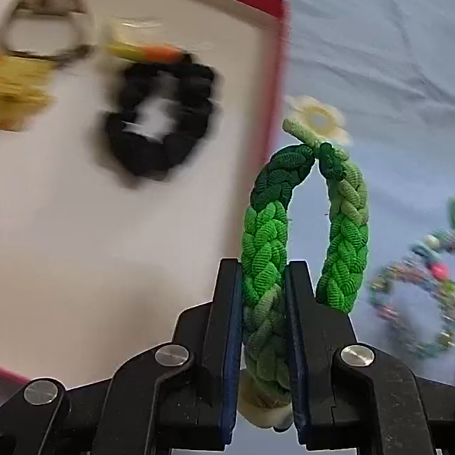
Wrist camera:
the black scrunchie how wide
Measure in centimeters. roughly 5 cm
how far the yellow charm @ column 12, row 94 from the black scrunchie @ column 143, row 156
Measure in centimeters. Approximately 8 cm.
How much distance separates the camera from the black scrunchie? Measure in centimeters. The camera is 21 cm from the black scrunchie.
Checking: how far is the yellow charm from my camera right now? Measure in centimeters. It's about 19 cm away.
